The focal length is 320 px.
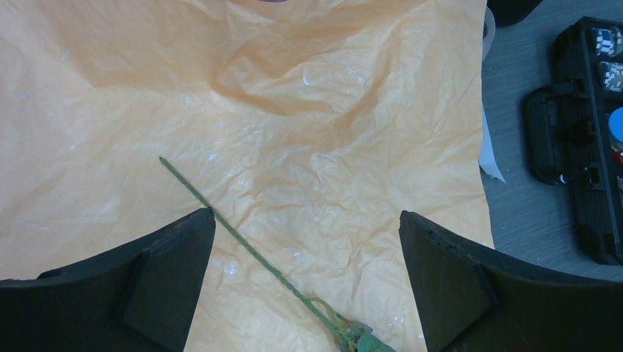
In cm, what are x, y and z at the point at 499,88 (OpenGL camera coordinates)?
(27.2, 12.7, -45.2)

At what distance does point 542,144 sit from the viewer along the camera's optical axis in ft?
1.381

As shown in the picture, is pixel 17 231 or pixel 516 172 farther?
pixel 516 172

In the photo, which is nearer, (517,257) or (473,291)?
(473,291)

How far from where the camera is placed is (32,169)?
1.090 ft

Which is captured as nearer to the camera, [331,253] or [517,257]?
[331,253]

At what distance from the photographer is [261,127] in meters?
0.381

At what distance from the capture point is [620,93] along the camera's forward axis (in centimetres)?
41.1

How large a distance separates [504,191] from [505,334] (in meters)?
0.410

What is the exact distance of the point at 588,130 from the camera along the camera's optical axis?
39.8cm

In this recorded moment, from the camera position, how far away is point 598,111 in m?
0.403

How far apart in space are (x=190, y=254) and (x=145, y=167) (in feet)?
0.903

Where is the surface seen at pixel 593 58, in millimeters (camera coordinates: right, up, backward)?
(377, 158, -419)

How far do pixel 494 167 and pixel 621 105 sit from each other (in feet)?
0.584

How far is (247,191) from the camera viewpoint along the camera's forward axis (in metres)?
0.365

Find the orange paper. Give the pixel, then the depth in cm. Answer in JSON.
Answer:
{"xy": [294, 110], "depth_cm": 37.5}

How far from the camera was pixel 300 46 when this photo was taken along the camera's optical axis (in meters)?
0.325

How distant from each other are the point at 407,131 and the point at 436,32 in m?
0.115
